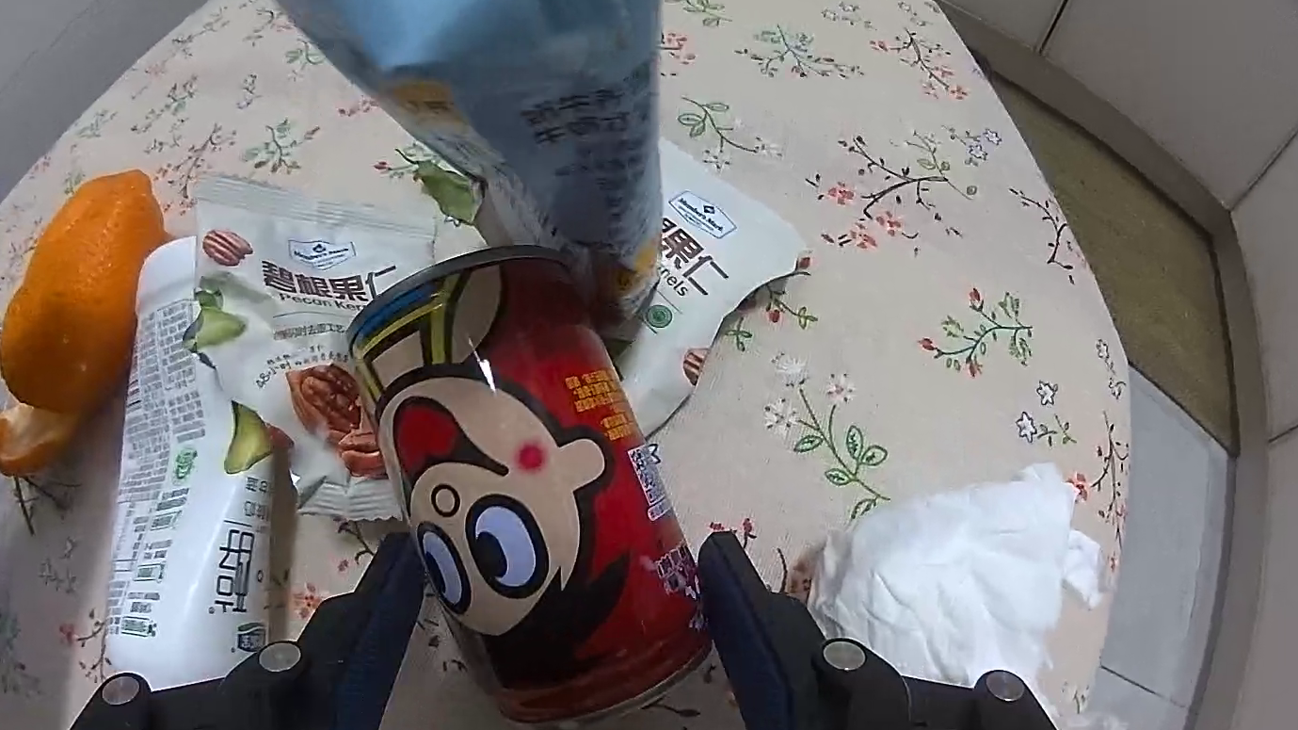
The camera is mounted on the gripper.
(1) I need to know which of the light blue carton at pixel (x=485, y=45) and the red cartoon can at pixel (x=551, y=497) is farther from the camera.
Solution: Looks like the red cartoon can.
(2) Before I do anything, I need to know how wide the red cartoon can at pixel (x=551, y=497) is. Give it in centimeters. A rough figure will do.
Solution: Roughly 5 cm.
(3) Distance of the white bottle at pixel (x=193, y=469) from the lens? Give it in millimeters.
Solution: 130 mm.
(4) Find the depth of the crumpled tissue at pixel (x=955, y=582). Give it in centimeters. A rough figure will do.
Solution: That's 9 cm.
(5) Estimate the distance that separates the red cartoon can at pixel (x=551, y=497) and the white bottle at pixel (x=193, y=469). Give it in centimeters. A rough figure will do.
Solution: Roughly 10 cm in a straight line.
